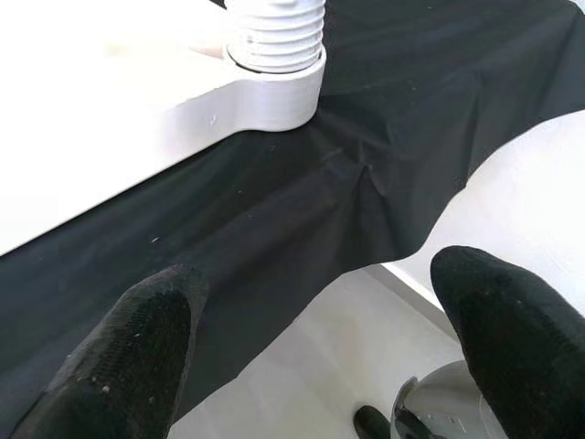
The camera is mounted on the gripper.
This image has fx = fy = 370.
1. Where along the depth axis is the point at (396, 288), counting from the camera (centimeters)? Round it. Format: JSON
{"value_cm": 89}
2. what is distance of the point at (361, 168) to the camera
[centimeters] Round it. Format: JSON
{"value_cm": 21}
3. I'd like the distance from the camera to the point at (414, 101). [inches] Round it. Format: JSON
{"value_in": 9}
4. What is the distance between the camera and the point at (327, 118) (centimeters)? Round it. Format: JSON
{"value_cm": 23}
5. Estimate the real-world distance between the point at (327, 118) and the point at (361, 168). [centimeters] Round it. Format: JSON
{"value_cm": 4}
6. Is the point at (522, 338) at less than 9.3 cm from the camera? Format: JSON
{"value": true}
